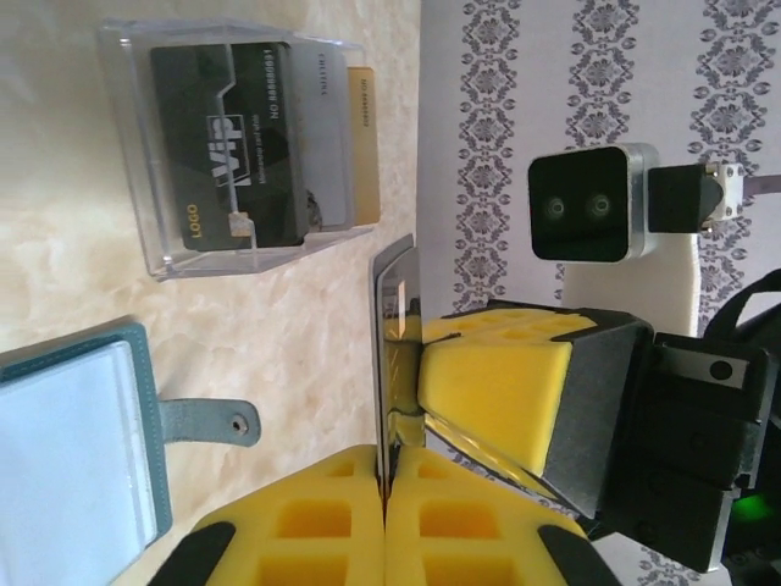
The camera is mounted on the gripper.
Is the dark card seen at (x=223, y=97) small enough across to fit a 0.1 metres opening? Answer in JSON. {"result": true}
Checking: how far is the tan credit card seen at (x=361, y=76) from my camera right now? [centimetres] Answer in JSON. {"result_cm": 25.0}
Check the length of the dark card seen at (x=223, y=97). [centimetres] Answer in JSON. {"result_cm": 8.3}
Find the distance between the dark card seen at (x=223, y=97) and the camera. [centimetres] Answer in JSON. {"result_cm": 19.8}
